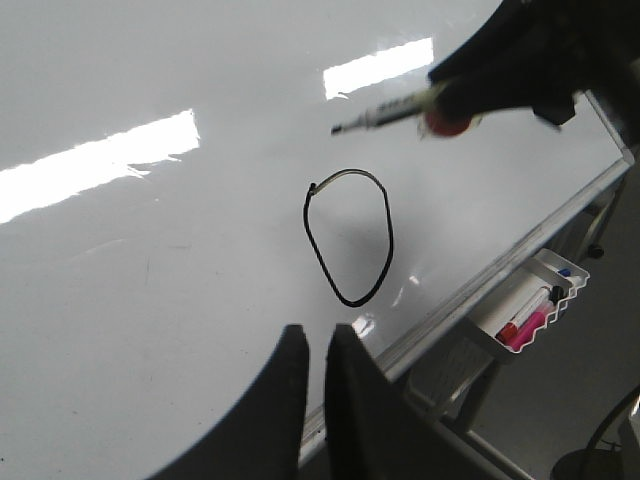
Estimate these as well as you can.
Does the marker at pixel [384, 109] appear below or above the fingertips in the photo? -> Above
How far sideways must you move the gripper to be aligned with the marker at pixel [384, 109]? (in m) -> Right 0.044 meters
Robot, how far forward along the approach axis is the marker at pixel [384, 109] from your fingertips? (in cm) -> 21.7 centimeters
